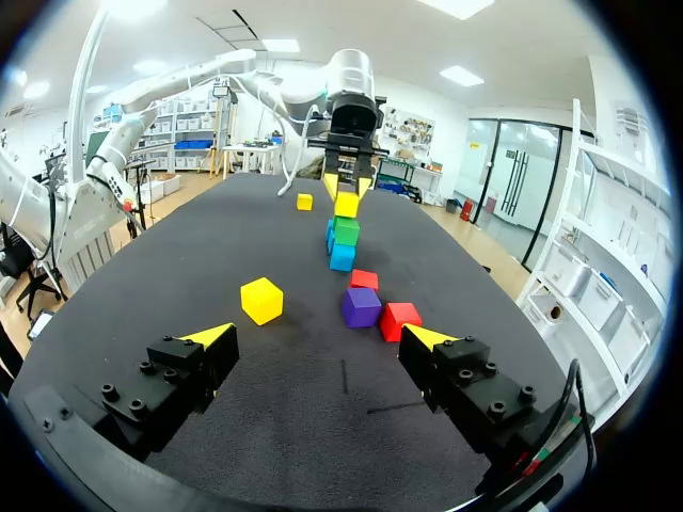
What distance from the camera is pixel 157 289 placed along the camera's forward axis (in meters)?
0.207

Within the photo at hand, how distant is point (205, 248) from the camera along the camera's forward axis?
12.05 inches

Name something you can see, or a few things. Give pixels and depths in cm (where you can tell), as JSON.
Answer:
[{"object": "yellow cube", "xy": [260, 300], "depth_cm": 19.5}, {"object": "red cube", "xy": [401, 320]}]

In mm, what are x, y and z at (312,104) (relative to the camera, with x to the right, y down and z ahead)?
(-28, -281, 374)

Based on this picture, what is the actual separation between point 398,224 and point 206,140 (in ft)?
15.990

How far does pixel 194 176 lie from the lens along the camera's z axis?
146.03 inches

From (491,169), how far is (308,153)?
3743 millimetres

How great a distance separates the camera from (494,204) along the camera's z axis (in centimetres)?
344.1

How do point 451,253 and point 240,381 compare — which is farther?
point 451,253

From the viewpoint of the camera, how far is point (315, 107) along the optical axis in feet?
1.209

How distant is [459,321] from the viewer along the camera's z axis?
9.81 inches

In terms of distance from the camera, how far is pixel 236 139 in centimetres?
402.2

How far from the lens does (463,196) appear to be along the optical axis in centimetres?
435.8

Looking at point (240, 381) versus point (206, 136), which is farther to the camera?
point (206, 136)

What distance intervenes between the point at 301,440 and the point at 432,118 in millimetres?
5403

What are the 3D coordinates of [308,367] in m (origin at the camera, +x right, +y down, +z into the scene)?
(-0.015, 0.101, 0.172)

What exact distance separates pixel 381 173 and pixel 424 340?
4.741 m

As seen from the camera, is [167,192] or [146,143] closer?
[167,192]
